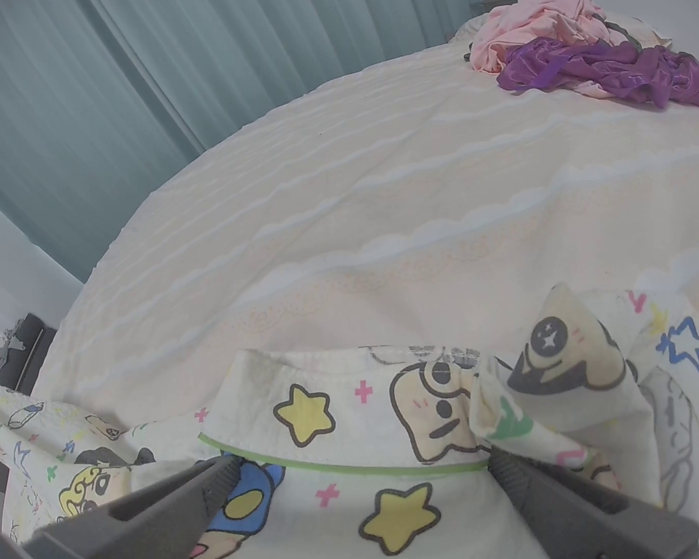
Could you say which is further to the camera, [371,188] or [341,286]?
[371,188]

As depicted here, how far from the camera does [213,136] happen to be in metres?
1.231

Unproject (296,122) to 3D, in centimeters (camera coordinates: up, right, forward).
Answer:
(33.1, -11.0, 52.1)

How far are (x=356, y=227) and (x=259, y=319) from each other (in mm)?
77

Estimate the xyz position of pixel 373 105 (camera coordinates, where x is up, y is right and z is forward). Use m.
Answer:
(0.265, 0.035, 0.374)

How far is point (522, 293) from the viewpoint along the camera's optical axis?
9.3 cm

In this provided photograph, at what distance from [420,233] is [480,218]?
0.106 ft

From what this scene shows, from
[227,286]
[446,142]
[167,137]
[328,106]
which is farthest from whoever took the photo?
[167,137]

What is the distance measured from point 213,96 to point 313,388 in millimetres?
1528

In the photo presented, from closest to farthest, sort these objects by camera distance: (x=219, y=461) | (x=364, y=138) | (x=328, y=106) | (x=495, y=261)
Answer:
(x=219, y=461) < (x=495, y=261) < (x=364, y=138) < (x=328, y=106)

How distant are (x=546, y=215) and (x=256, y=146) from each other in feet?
1.819

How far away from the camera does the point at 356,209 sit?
176 mm

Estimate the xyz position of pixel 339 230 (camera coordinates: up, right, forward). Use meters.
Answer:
(0.030, -0.006, 0.164)

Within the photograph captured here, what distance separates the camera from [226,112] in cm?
117.1

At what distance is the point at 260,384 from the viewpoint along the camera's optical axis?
0.096 metres

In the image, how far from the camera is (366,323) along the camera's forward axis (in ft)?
0.354

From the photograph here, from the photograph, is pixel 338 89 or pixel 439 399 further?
pixel 338 89

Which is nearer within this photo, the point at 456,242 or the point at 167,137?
the point at 456,242

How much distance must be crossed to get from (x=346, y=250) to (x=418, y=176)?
0.081 meters

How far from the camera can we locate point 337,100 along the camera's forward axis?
531 millimetres

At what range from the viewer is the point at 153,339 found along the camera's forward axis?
0.182 m

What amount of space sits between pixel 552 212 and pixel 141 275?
0.440m

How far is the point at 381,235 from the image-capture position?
0.145m
